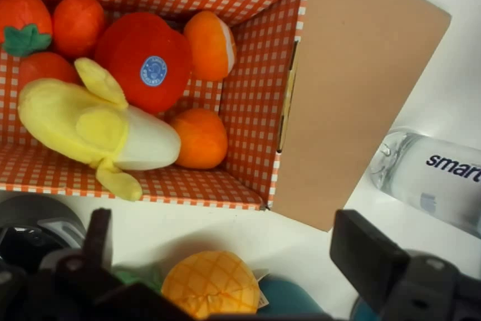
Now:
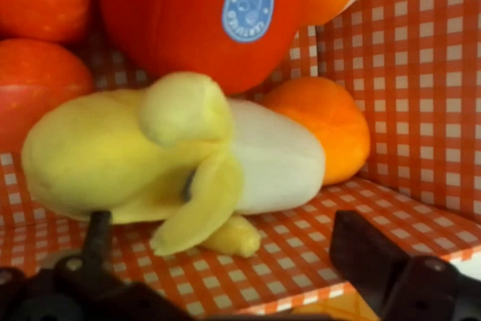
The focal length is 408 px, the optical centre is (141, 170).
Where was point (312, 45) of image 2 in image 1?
[218, 93]
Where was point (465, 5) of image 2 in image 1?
[271, 87]
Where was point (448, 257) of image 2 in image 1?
[235, 204]
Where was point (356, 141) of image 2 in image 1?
[214, 144]
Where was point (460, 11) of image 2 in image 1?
[269, 90]
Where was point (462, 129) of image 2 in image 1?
[262, 147]
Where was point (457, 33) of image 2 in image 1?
[267, 99]
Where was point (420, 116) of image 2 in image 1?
[250, 139]
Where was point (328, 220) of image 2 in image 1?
[191, 180]
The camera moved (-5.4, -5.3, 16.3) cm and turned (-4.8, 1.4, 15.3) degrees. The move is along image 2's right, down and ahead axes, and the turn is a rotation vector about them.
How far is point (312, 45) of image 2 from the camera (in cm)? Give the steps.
In image 1: (218, 93)
Lens distortion: small
Corrected for the turn = (218, 93) rotated by (4.8, -1.4, -15.3) degrees = (181, 41)
Shift in x = 181 - 312 = -131 px
Pixels from centre = 181 - 141 = 40 px
Depth = (focal length * move right - pixels from centre * move ahead) / shift = (408 * (-5.4) - 40 * 16.3) / (-131) = (-2203.2 - 652) / (-131) = -2855.2 / (-131) = 21.8 cm
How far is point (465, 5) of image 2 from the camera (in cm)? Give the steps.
In image 1: (271, 87)
Lens distortion: small
Corrected for the turn = (271, 87) rotated by (4.8, -1.4, -15.3) degrees = (232, 21)
Shift in x = 232 - 465 = -233 px
Pixels from centre = 232 - 141 = 91 px
Depth = (focal length * move right - pixels from centre * move ahead) / shift = (408 * (-5.4) - 91 * 16.3) / (-233) = (-2203.2 - 1483.3) / (-233) = -3686.5 / (-233) = 15.8 cm
